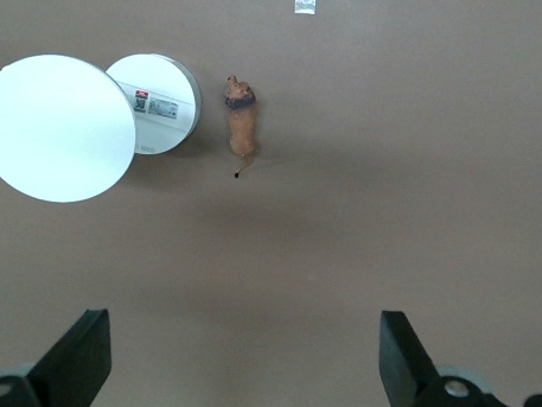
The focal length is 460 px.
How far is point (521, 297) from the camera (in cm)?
60.5
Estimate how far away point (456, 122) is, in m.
0.562
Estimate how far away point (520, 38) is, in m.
0.540
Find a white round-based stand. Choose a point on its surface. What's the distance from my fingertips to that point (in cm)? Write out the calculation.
Where the fingertips would meet: at (246, 321), depth ≈ 16.4 cm
White round-based stand: at (56, 131), depth ≈ 35.4 cm
Forward = object depth − fingertip depth = 35.4 − 16.4 = 19.0 cm
Right of the fingertips ≈ -15.9 cm
Down from the fingertips ≈ -7.5 cm
Distance = √(forward² + right² + down²) = √(19.0² + (-15.9)² + (-7.5)²) = 25.9 cm
